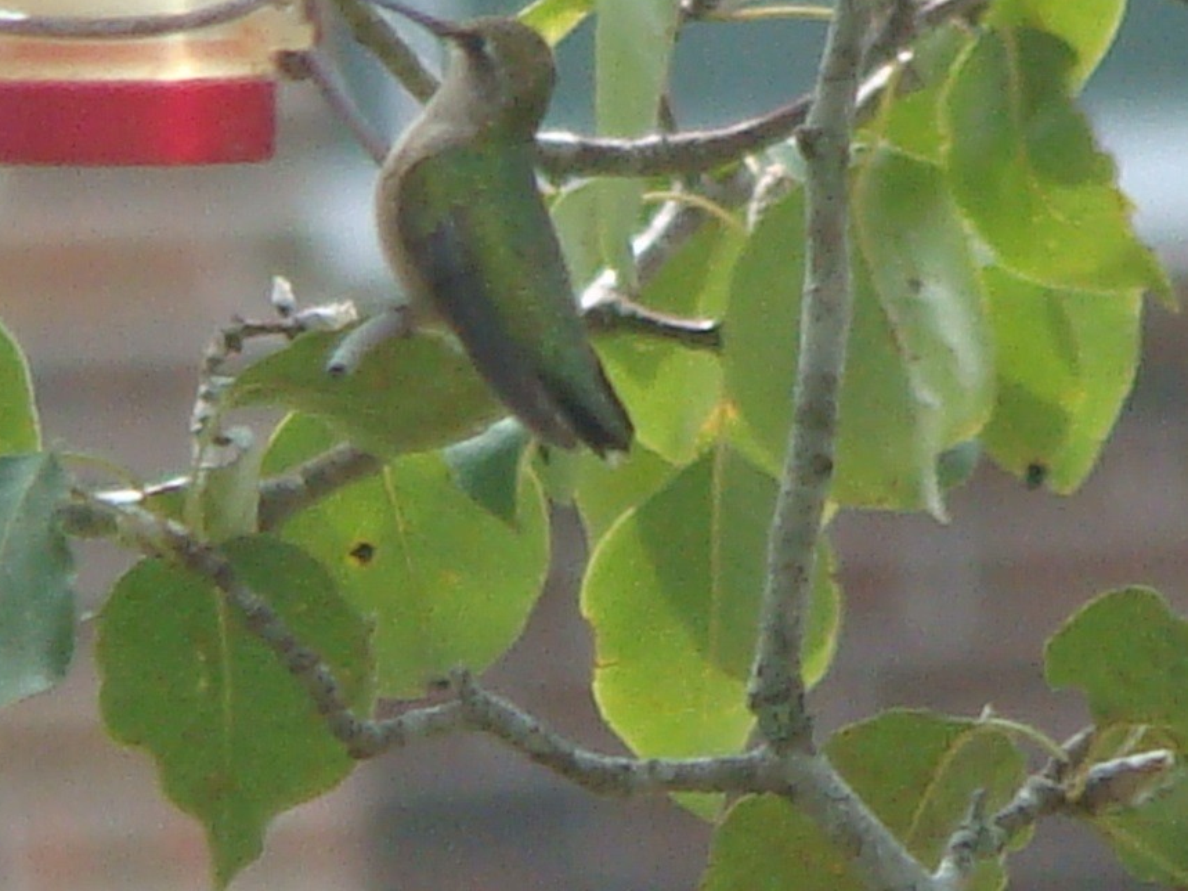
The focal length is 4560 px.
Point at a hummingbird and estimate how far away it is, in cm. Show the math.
Location: (493, 234)
Opposite edges: (428, 14), (552, 442)
Size in the image = √((552 − 428)² + (442 − 14)²) = 446 px
Physical size ≈ 7.9 cm
Depth = focal length × physical size / size in the image = 4560 × 7.9 / 446 = 80.8 cm
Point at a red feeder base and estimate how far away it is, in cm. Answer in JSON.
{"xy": [118, 122], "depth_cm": 68.6}
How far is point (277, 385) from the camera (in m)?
0.669
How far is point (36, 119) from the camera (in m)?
0.686
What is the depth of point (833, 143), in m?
0.631
